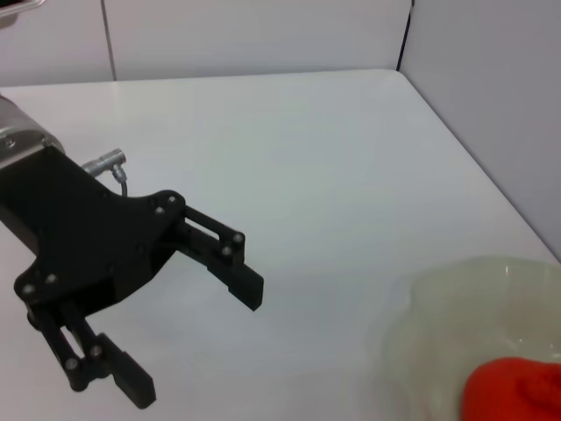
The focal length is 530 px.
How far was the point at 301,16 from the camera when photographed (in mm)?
712

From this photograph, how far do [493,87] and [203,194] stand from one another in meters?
0.337

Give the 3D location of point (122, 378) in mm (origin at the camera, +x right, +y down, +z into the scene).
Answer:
(-67, 68, 219)

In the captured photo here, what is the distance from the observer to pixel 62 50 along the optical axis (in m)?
0.675

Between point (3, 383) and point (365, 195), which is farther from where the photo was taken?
point (365, 195)

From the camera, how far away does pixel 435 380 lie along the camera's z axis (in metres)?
0.391

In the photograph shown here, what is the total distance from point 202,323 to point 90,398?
96 millimetres

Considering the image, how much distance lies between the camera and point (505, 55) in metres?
0.564

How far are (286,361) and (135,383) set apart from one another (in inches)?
8.06

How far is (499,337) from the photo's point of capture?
42.9 centimetres

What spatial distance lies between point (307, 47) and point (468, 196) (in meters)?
0.317

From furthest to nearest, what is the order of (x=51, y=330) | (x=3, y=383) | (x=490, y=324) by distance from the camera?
1. (x=490, y=324)
2. (x=3, y=383)
3. (x=51, y=330)

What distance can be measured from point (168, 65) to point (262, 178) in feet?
0.838

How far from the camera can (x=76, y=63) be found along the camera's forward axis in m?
0.691

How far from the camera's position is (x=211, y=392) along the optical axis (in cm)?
38.3

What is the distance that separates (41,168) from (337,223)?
305 mm

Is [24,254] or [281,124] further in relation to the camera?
[281,124]

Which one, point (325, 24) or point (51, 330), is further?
point (325, 24)

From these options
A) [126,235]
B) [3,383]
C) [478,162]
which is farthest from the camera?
[478,162]

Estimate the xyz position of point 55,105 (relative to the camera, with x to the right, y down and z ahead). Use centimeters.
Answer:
(-27.8, -12.8, 64.5)

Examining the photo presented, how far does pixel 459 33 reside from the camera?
0.641m

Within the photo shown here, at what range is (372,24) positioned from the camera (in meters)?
0.741

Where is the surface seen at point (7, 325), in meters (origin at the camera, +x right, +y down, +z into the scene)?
(-0.214, 0.087, 0.411)
